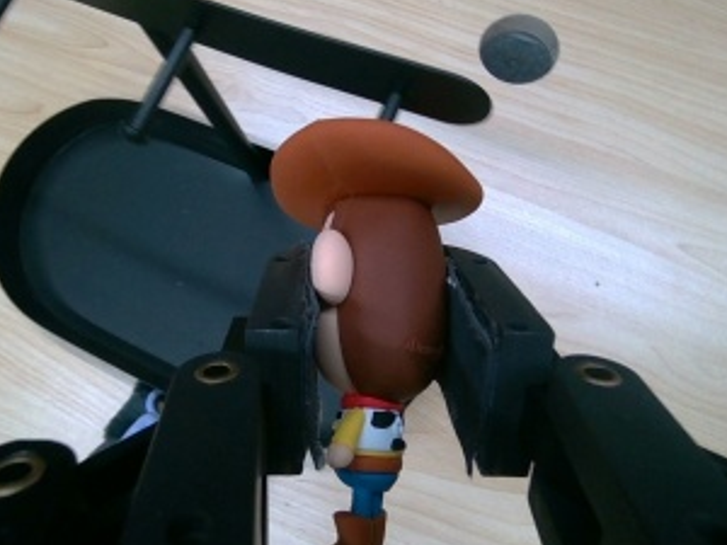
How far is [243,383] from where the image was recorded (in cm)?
6.9

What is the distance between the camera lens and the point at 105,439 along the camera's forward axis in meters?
0.311

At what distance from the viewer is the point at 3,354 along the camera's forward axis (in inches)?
13.17

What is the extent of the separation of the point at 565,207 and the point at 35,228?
346 millimetres

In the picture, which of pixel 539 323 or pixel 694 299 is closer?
pixel 539 323

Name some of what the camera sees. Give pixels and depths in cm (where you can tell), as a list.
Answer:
- cowboy figurine [376,308]: 8.9 cm
- hook rack [221,35]

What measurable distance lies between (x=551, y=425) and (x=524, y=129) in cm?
29.4

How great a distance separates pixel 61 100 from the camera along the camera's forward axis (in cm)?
36.4

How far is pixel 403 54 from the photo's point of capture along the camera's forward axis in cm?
35.0

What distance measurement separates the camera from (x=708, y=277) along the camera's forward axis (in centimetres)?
31.1

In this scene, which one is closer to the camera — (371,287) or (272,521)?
(371,287)

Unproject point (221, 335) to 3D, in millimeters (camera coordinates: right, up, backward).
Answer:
(-88, -39, -324)

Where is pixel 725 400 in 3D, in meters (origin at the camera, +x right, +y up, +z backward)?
(0.198, -0.070, -0.299)

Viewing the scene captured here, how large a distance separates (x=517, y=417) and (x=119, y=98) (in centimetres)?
37.2

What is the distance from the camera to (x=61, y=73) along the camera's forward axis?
1.206 feet

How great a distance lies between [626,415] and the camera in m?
0.065

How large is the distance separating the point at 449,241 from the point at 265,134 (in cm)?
14.0

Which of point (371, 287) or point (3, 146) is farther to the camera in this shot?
point (3, 146)
